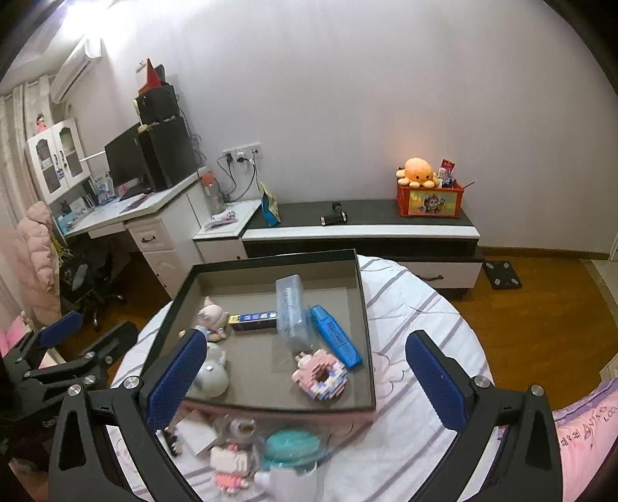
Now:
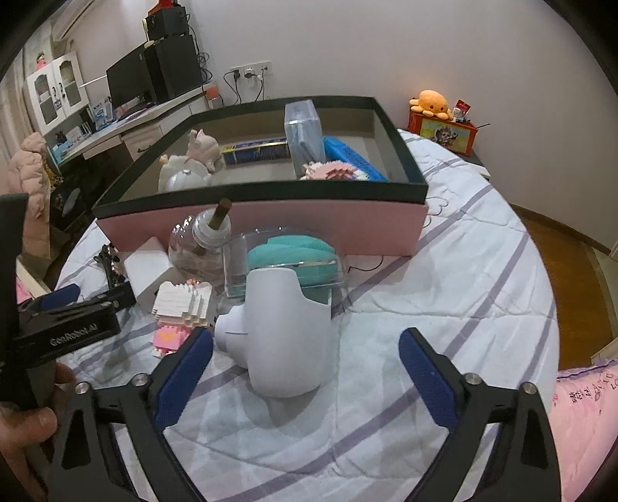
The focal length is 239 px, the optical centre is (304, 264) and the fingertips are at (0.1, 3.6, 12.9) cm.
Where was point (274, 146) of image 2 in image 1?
[271, 320]
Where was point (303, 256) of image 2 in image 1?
[298, 451]
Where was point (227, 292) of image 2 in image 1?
[257, 459]
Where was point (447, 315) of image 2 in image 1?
[392, 461]
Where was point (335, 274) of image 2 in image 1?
[318, 454]
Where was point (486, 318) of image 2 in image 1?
[422, 458]
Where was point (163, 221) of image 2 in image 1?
[203, 408]
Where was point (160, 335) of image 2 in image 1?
[219, 479]
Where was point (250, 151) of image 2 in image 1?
[252, 323]
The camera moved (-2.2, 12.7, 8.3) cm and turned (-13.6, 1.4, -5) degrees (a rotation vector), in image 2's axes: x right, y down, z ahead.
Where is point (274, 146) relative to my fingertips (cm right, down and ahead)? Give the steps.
Match in image 1: (271, 320)
Lens distortion: too large to triangulate
Depth ≈ 24.1 cm
Right of the camera ≈ -3.3 cm
Down from the camera ≈ -13.2 cm
From the fingertips = (right, down, depth) − fingertips = (-3.3, -13.2, 24.1) − (0.1, 3.6, 12.9) = (-3.4, -16.8, 11.2) cm
Between the fingers? no
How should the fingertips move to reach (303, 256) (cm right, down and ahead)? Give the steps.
Match in image 1: (298, 451)
Lens distortion: too large to triangulate
Depth ≈ 11.8 cm
Right of the camera = (x − centre x) × depth ÷ focal length = (303 − 304) × 11.8 ÷ 239 = 0.0 cm
Down from the camera = (y − centre y) × depth ÷ focal length = (256 − 264) × 11.8 ÷ 239 = -0.4 cm
From the fingertips = (right, down, depth) − fingertips = (0.0, -0.4, 11.8) − (0.1, 3.6, 12.9) = (-0.1, -4.0, -1.1) cm
Between the fingers? no
